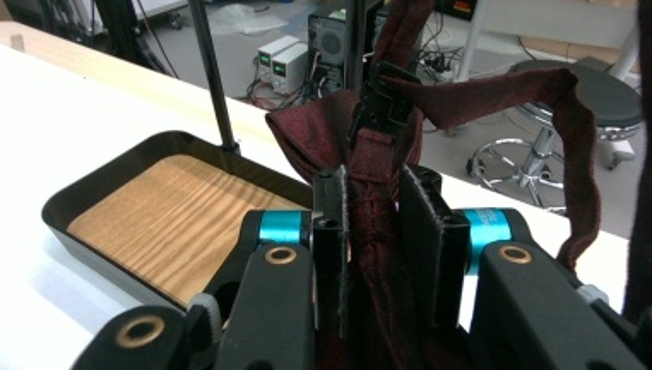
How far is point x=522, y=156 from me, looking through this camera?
132.6 centimeters
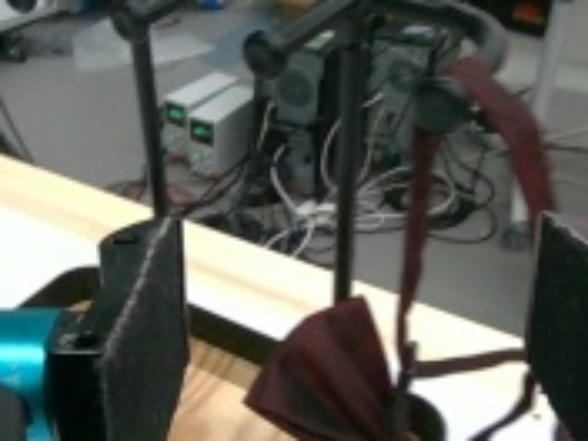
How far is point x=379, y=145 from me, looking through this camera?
177.8 centimeters
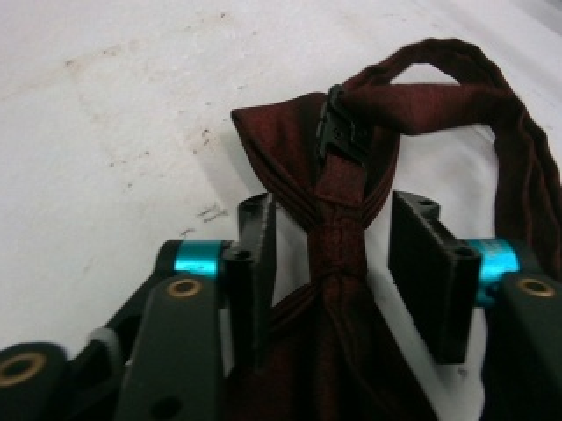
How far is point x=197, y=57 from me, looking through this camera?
16.4 centimeters
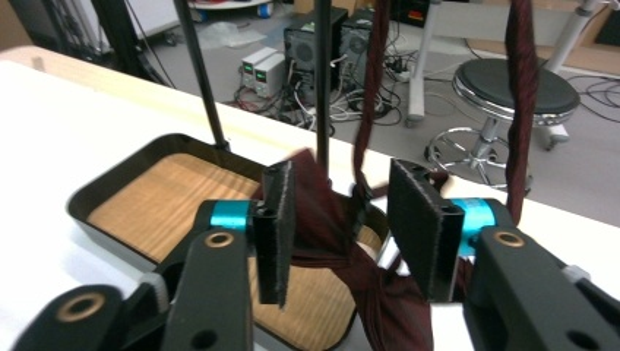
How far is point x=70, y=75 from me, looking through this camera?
44.5 centimeters
